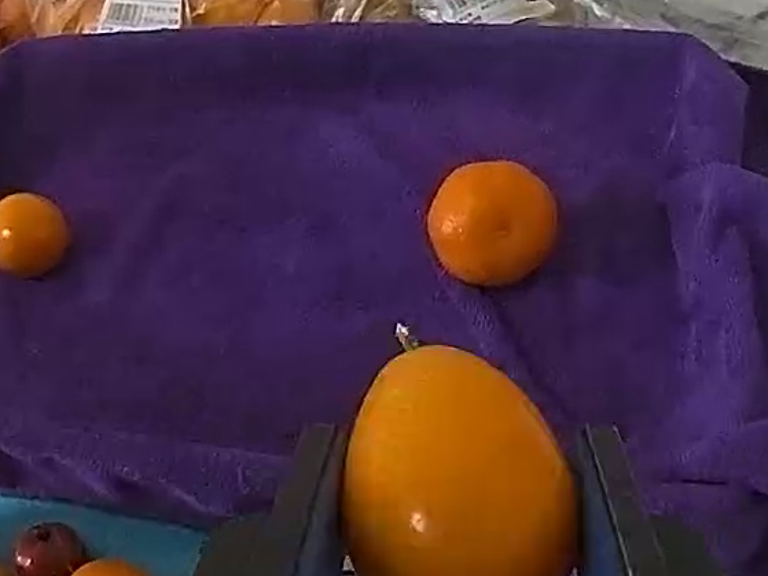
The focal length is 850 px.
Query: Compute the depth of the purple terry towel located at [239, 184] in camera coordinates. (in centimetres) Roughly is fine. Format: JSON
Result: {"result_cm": 34}
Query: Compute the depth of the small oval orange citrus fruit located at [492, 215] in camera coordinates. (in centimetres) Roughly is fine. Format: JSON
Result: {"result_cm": 27}
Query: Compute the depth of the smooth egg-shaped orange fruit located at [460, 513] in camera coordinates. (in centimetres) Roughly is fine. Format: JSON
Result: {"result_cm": 10}
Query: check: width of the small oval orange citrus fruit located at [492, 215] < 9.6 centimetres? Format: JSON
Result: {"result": true}
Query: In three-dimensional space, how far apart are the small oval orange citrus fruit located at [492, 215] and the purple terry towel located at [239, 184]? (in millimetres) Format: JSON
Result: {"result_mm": 120}
